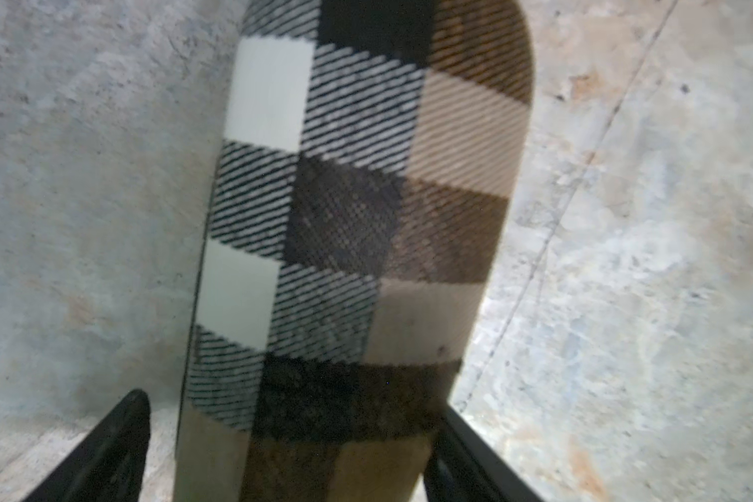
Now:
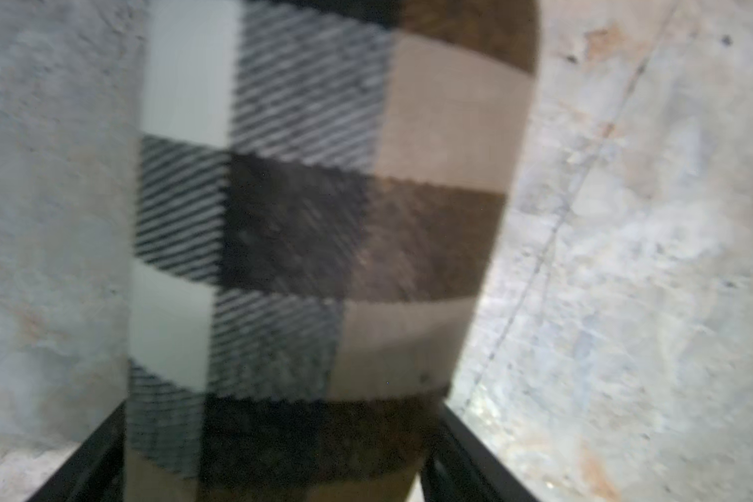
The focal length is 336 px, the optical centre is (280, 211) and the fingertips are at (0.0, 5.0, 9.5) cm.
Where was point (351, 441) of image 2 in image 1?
[380, 402]
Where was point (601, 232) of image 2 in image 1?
[585, 245]
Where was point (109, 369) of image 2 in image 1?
[147, 353]
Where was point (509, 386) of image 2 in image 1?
[506, 382]
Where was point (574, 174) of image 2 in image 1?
[563, 194]
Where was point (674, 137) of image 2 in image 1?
[645, 166]
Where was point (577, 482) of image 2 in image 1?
[567, 476]
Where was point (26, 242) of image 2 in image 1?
[85, 234]
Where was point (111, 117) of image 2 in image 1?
[171, 128]
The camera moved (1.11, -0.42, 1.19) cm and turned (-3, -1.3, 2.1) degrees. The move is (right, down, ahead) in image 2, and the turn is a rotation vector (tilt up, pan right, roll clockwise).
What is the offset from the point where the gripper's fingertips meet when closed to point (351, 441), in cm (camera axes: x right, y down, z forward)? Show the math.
In image 1: (380, 402)
Lens distortion: small
Without the rotation = (380, 402) rotated by (3, 1.3, -2.1) degrees = (392, 377)
Disparity in y = 377 - 441 = -64 px
Pixels from centre = 377 - 211 = 166 px
Depth = (focal length × move down - pixels from centre × move ahead) / disparity = (336 × (-0.42) - 166 × 1.19) / (-64) = (-141.12 - 197.54) / (-64) = -338.66 / (-64) = 5.3 cm
Right of the camera ≈ 1.1 cm
Down from the camera ≈ 3.4 cm
From the fingertips = (right, down, depth) - fingertips = (1.1, 3.4, 5.3) - (0.0, 5.0, 9.5) = (1.1, -1.6, -4.2) cm
If I closed now, would that point be between the fingertips? no
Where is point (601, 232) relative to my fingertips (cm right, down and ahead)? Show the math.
In image 1: (585, 245)
Lens distortion: small
Without the rotation = (585, 245) rotated by (3, 1.3, -2.1) degrees = (599, 216)
Disparity in y = 216 - 232 = -16 px
Pixels from centre = 216 - 211 = 5 px
Depth = (focal length × move down - pixels from centre × move ahead) / disparity = (336 × (-0.42) - 5 × 1.19) / (-16) = (-141.12 - 5.95) / (-16) = -147.07 / (-16) = 9.2 cm
Right of the camera = (x - centre x) × depth / focal length = (601 - 280) × 9.2 / 336 = 8.8 cm
Down from the camera = (y - centre y) × depth / focal length = (232 - 211) × 9.2 / 336 = 0.6 cm
From the fingertips = (right, down, depth) - fingertips = (8.8, 0.6, 9.2) - (0.0, 5.0, 9.5) = (8.8, -4.4, -0.3) cm
If I closed now, would that point be between the fingertips? no
